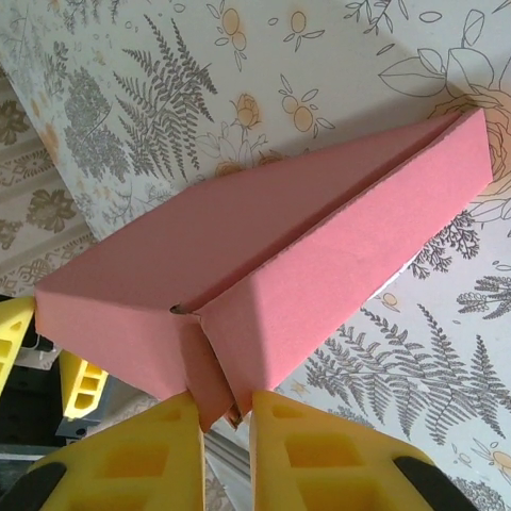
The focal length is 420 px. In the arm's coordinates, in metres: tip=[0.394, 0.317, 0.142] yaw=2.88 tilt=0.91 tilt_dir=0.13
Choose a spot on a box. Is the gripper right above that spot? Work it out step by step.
Box: pixel (274, 257)
Spot straight below the gripper: (289, 363)
Error right in the picture ≈ -0.016 m
Error up in the picture ≈ 0.018 m
Picture right, in the arm's axes = (cos(yaw), sin(yaw)) = (cos(2.88), sin(2.88)) = (-0.966, 0.259)
Picture up, in the arm's axes = (-sin(yaw), cos(yaw)) = (-0.259, -0.966)
Move = error right × picture right + error up × picture up = -0.016 × (-0.966, 0.259) + 0.018 × (-0.259, -0.966) = (0.011, -0.022) m
New position = tip + move = (0.394, 0.317) + (0.011, -0.022) = (0.405, 0.295) m
Distance to move = √(0.011² + (-0.022)²) = 0.025 m
Lined up (within 0.02 m)? 0.025 ≥ 0.02, so no
